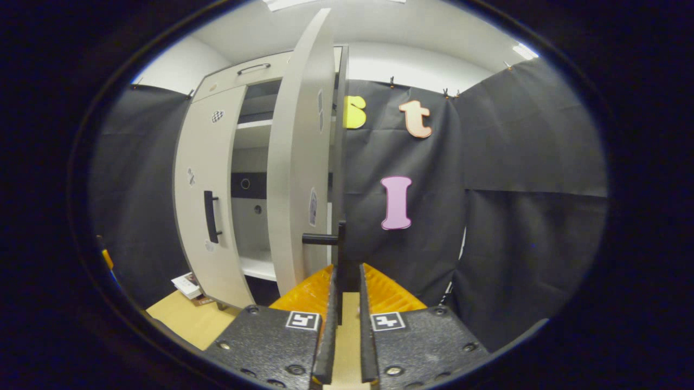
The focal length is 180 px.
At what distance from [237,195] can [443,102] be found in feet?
4.267

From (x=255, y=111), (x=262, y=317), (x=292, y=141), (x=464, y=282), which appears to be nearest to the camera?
(x=262, y=317)

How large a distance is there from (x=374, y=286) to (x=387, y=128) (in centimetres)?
93.0

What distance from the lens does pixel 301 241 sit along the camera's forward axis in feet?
0.447

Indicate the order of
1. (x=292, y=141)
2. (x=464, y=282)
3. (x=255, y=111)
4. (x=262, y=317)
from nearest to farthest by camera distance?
(x=262, y=317) < (x=292, y=141) < (x=255, y=111) < (x=464, y=282)

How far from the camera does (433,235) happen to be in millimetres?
872

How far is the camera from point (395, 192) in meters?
0.880

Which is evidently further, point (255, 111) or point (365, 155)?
point (365, 155)

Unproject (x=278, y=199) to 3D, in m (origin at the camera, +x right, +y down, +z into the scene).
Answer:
(-0.046, 0.000, 0.107)

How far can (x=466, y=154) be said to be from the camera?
81.2 cm

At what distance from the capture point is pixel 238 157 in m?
0.642

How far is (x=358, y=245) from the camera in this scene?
909 millimetres

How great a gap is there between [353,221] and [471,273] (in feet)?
2.714

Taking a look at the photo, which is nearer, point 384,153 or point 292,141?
point 292,141

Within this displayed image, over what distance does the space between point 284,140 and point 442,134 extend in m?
0.998

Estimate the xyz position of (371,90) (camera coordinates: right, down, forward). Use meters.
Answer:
(0.139, -0.747, 0.850)

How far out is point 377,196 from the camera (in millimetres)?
887

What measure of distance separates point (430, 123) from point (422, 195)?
1.597 feet

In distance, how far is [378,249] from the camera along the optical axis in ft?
2.969

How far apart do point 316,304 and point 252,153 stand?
0.740 metres

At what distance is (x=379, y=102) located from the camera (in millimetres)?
854

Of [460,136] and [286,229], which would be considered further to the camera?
[460,136]

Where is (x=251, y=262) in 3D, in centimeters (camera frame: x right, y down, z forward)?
(-34.1, 25.3, 50.8)
